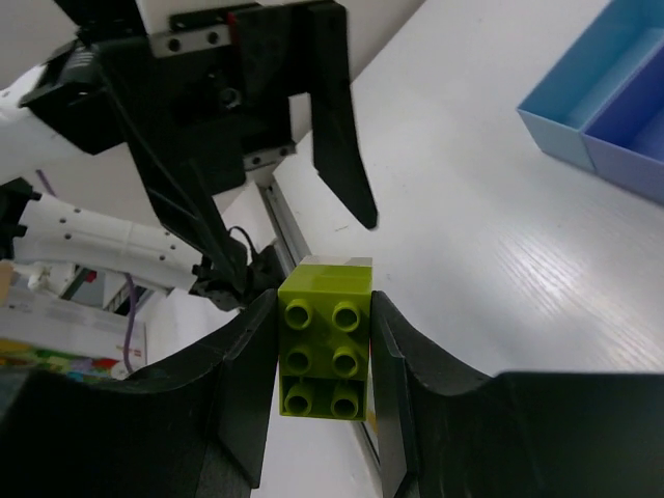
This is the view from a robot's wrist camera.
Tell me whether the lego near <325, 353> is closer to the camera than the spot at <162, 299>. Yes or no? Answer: yes
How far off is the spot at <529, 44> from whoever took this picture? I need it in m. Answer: around 0.515 metres
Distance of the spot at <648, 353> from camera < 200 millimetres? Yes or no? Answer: no
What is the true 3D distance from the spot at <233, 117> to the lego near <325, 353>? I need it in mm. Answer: around 158 millimetres
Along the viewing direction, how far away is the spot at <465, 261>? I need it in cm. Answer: around 45.1 centimetres
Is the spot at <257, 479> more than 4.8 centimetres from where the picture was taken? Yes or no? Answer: yes
